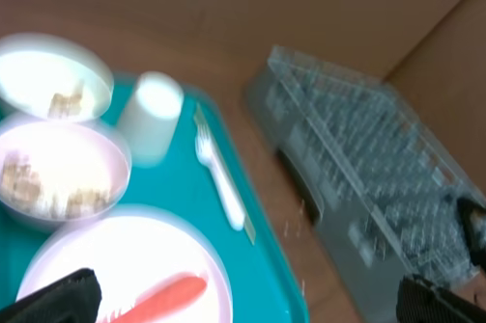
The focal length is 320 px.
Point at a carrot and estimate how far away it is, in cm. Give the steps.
Location: (178, 294)
Edge pixels: (138, 299), (150, 322)
Span in the image = sqrt((150 - 138)**2 + (322 - 299)**2) = 26 px
True span ~ 2.4 cm
Depth = focal length * true span / span in the image = 320 * 2.4 / 26 = 29.5 cm
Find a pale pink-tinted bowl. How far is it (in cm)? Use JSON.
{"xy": [41, 139], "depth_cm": 31.9}
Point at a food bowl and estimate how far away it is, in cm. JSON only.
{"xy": [58, 163], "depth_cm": 33.3}
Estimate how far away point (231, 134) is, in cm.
54.8
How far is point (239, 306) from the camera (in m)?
0.353
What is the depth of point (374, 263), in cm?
43.1
